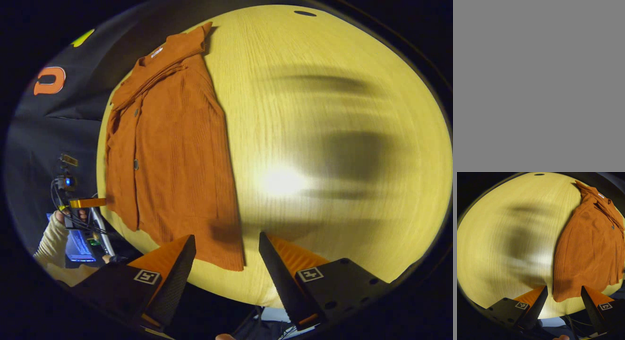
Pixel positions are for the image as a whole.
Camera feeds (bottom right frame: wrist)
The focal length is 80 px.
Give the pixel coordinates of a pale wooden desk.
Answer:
[499, 241]

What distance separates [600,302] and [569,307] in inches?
6.70

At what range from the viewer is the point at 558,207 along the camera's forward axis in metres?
0.16

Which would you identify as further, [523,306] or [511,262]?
[511,262]

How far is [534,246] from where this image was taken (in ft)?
0.51

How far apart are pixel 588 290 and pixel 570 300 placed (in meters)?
0.11

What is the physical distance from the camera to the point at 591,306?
6.0cm

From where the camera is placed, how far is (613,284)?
0.23 m

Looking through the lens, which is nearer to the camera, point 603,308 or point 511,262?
point 603,308

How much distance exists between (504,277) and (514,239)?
0.09 meters

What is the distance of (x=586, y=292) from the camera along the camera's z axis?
96 millimetres

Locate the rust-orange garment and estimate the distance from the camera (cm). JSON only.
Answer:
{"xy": [590, 248], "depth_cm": 16.9}

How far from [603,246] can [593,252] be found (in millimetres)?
70

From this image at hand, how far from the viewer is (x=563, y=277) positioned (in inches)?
6.19

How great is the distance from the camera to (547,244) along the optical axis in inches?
6.35

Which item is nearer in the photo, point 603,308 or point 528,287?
point 603,308

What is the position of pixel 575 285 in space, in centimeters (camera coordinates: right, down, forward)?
(8.4, 8.9, 16.5)

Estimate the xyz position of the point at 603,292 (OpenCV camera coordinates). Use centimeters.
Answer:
(26.8, 19.8, 21.1)

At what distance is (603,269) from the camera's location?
0.19 meters
